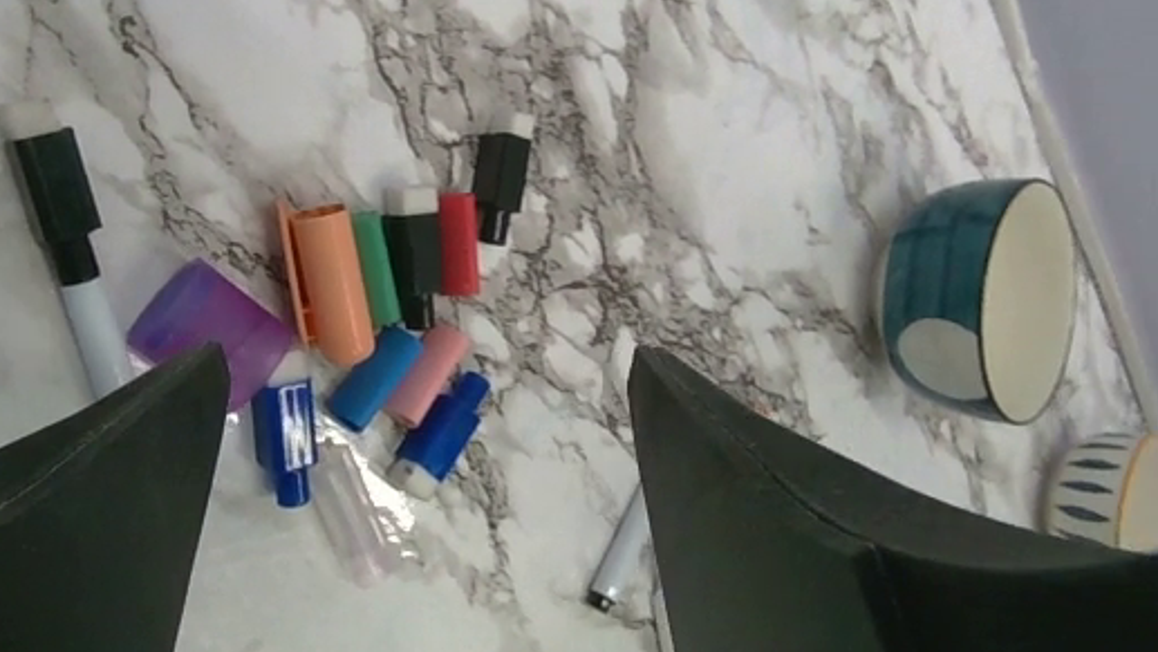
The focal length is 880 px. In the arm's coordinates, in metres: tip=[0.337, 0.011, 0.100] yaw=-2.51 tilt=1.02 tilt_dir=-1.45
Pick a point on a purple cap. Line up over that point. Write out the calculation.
Purple cap: at (198, 308)
Where the gripper would land: (237, 325)
Error right in the image ≈ -0.009 m
Error up in the image ≈ 0.004 m
Image right, in the arm's axes = (cos(yaw), sin(yaw)) = (cos(-2.51), sin(-2.51)) = (-0.807, -0.590)
Image up, in the arm's axes = (-sin(yaw), cos(yaw)) = (0.590, -0.807)
Move = error right × image right + error up × image up = -0.009 × (-0.807, -0.590) + 0.004 × (0.590, -0.807) = (0.010, 0.002) m
Target = tip + move = (0.337, 0.011) + (0.010, 0.002) = (0.347, 0.013) m
Length of the move = √(0.010² + 0.002²) = 0.010 m
Lined up before moving (within 0.02 m)? 0.010 < 0.02, so yes
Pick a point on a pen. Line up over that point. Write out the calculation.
Pen: at (43, 146)
Where the gripper would land: (237, 325)
Error right in the image ≈ -0.043 m
Error up in the image ≈ 0.040 m
Image right, in the arm's axes = (cos(yaw), sin(yaw)) = (cos(-2.51), sin(-2.51)) = (-0.807, -0.590)
Image up, in the arm's axes = (-sin(yaw), cos(yaw)) = (0.590, -0.807)
Move = error right × image right + error up × image up = -0.043 × (-0.807, -0.590) + 0.040 × (0.590, -0.807) = (0.058, -0.007) m
Target = tip + move = (0.337, 0.011) + (0.058, -0.007) = (0.395, 0.004) m
Length of the move = √(0.058² + (-0.007)²) = 0.058 m
Lined up before moving (within 0.02 m)? 0.058 ≥ 0.02, so no
